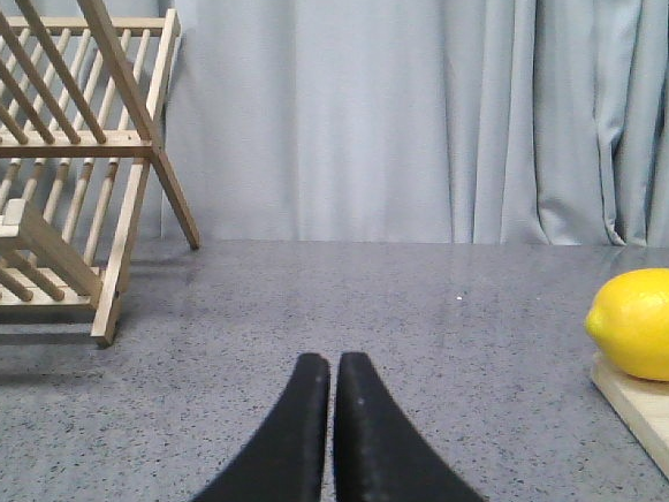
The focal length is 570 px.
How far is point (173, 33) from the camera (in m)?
0.634
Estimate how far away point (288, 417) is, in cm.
8.7
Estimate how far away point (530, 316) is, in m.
0.489
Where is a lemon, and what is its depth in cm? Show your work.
Location: (645, 318)
Edge pixels: (643, 269), (643, 378)
Size in the image = 378 - 269 = 109 px
Real size: about 6.2 cm
Distance from the camera = focal length * real size / size in the image = 570 * 6.2 / 109 = 32.4 cm
